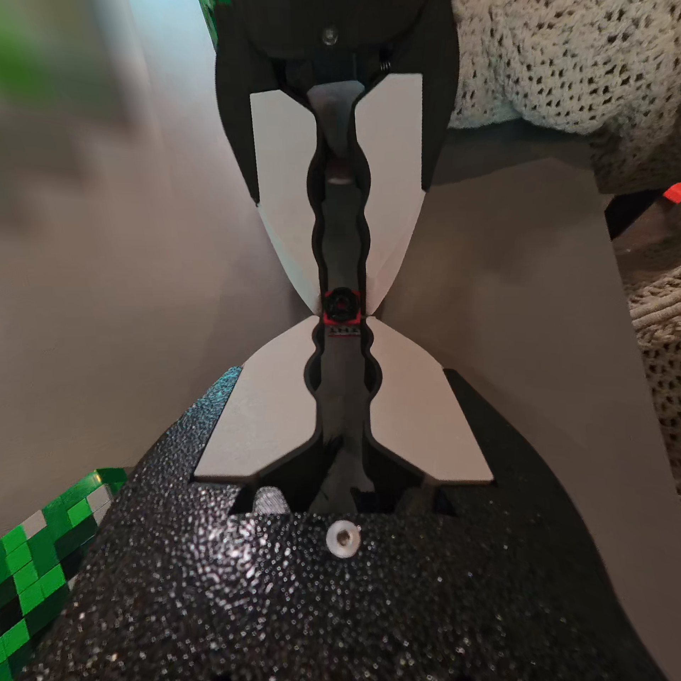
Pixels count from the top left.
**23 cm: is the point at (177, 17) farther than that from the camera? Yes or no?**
yes

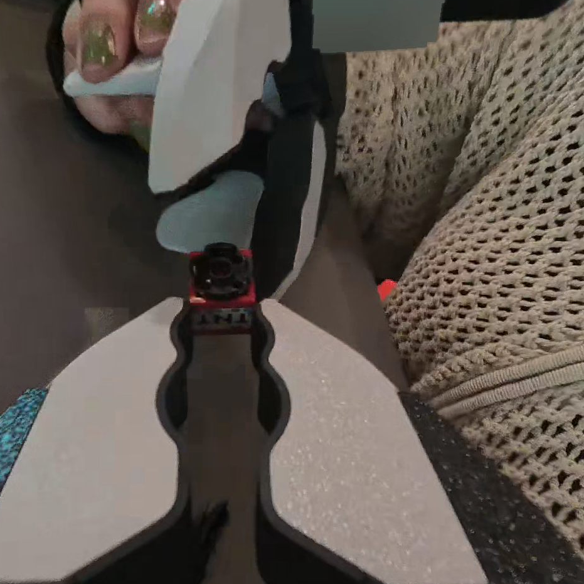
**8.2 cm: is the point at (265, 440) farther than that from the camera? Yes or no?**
yes

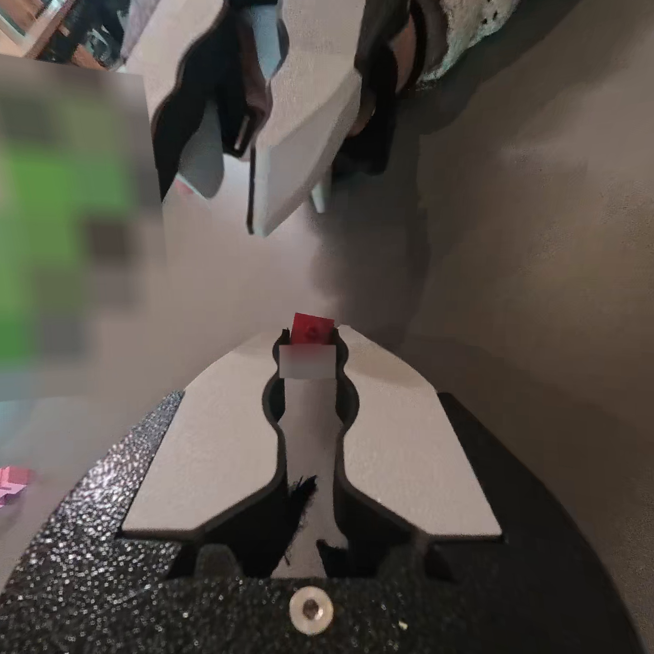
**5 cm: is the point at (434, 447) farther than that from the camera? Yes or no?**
yes

